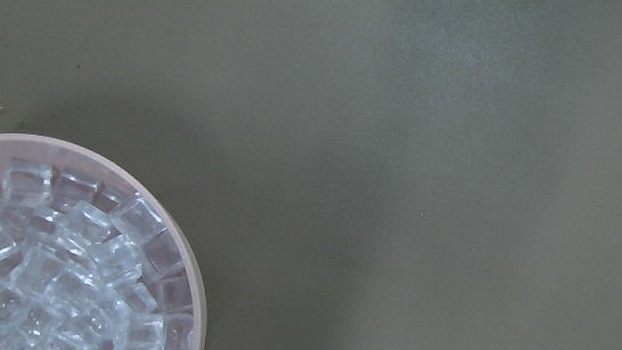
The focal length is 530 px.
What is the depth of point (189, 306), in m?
0.313
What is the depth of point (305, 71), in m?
0.372
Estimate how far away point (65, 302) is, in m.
0.305
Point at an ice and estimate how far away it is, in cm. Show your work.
Location: (72, 187)
Edges: (55, 183), (90, 201)
Span in the image = √((90 − 55)² + (201 − 183)²) = 39 px
Physical span ≈ 2.3 cm
Depth = focal length × physical span / span in the image = 530 × 2.3 / 39 = 31.3 cm
